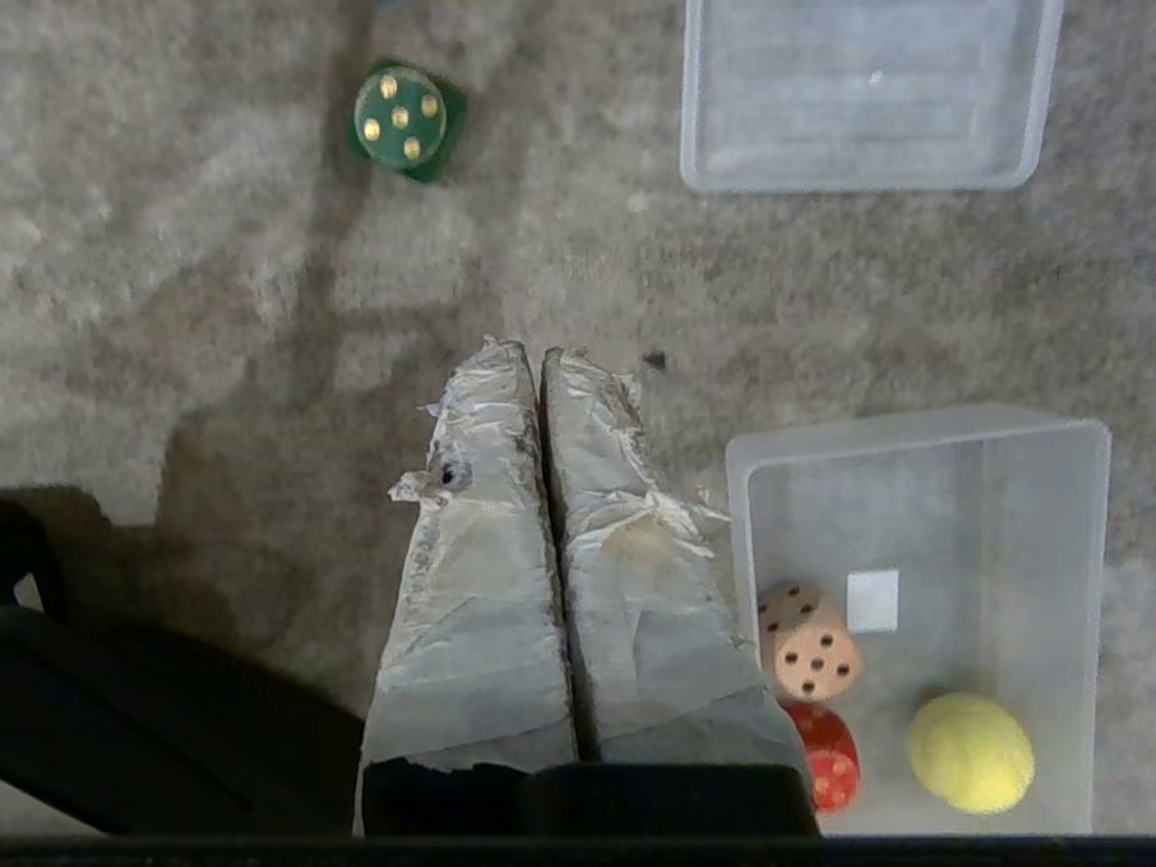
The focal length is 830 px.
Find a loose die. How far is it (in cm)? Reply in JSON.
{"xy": [406, 116], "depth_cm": 40.1}
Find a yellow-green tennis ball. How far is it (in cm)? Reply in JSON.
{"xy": [970, 750], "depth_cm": 47.0}
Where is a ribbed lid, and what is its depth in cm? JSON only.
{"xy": [868, 73], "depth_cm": 42.7}
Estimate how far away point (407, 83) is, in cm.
39.7
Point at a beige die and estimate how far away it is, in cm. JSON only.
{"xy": [808, 642], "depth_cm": 46.2}
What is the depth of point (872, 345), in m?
0.466
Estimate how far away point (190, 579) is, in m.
0.532
